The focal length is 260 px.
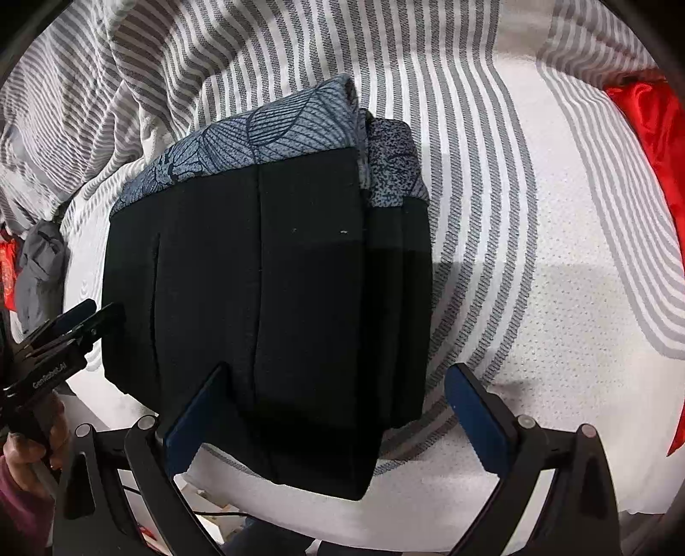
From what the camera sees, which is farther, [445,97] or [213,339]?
[445,97]

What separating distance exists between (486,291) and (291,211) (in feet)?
0.38

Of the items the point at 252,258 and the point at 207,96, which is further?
the point at 207,96

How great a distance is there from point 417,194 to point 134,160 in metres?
0.41

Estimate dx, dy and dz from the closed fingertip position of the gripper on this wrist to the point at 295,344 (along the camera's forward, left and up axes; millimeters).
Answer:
(-35, 17, 17)

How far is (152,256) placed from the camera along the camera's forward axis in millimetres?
133

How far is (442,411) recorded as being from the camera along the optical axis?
0.444 ft

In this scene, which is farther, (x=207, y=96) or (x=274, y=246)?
(x=207, y=96)

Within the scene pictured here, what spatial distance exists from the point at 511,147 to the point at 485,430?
7.06 inches

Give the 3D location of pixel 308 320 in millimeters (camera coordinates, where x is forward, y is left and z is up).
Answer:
(93, 10, -10)

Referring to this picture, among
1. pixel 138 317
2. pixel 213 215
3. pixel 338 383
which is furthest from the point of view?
pixel 138 317

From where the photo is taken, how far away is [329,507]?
0.15 m

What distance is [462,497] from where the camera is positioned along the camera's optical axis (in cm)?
12.3

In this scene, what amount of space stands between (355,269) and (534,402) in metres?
0.14

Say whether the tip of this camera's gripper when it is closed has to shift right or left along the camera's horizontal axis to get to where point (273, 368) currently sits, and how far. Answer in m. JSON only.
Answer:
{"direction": "left", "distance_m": 0.026}

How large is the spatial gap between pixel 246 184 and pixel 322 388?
0.289 ft

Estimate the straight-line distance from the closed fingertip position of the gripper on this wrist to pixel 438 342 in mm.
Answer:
58

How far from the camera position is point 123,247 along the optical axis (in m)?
0.15

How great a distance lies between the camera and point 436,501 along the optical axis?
12.8cm

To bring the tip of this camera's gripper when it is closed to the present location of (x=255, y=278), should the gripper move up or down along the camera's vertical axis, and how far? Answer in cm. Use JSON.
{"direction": "up", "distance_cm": 4.2}

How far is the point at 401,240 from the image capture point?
10.2 cm

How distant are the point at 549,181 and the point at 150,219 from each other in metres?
0.27

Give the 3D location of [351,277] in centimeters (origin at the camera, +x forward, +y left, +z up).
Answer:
(8.9, -0.4, 0.5)

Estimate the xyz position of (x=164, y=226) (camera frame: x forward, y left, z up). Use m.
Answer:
(0.127, 0.101, 0.038)

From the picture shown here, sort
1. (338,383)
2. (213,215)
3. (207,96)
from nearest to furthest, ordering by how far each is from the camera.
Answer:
1. (338,383)
2. (213,215)
3. (207,96)

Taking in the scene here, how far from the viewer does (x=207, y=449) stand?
0.619 feet

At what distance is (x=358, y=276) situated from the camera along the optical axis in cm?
8.8
